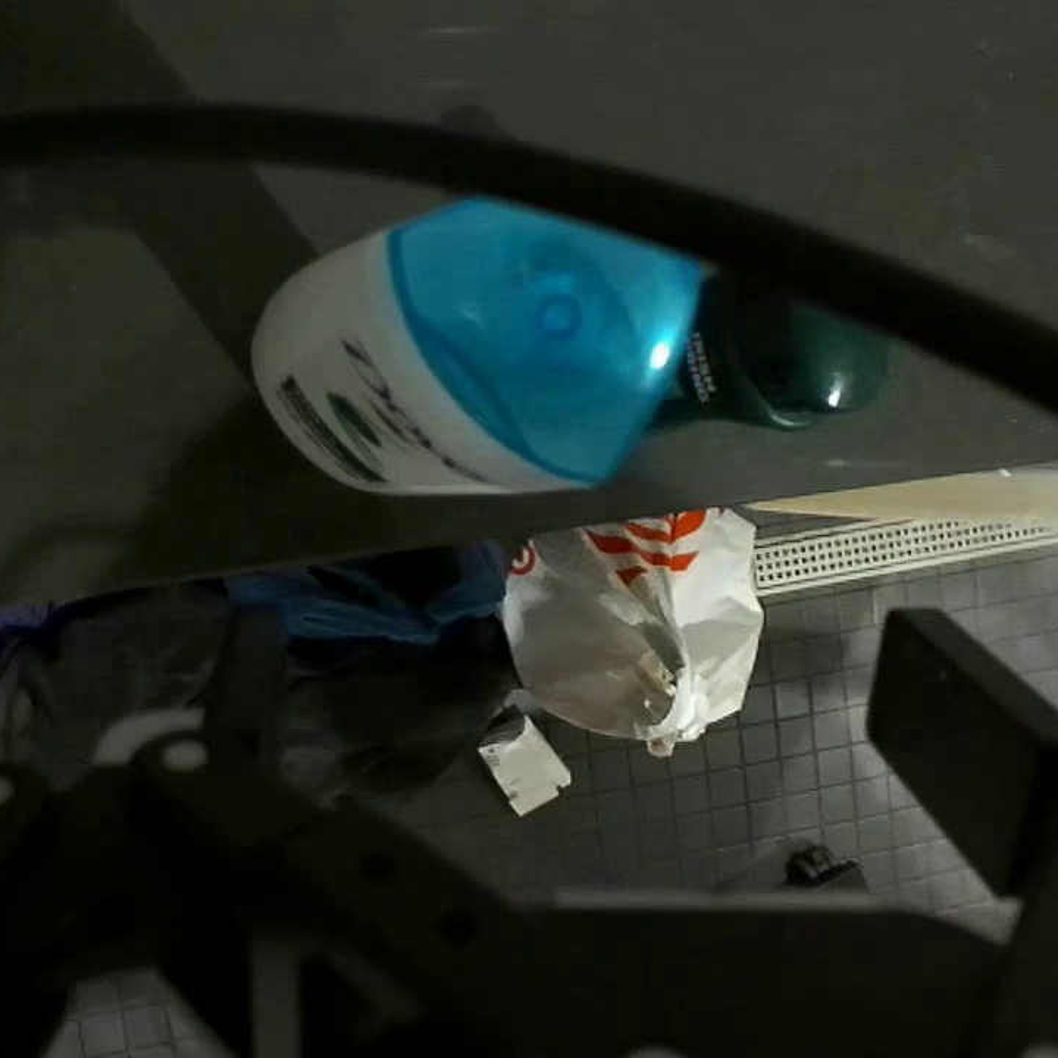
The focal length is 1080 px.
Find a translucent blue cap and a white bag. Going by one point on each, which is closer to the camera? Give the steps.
Translucent blue cap: pixel (548, 306), depth ≈ 15.4 cm
White bag: pixel (634, 607), depth ≈ 113.4 cm
Depths: 15.4 < 113.4
Closer: translucent blue cap
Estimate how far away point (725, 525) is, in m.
1.373
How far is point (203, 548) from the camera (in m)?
0.358
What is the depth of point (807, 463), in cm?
40.6
